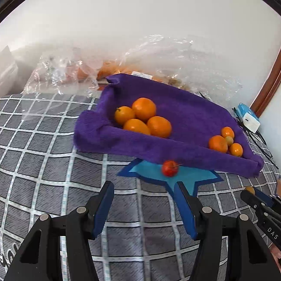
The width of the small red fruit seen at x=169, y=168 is 22 mm.
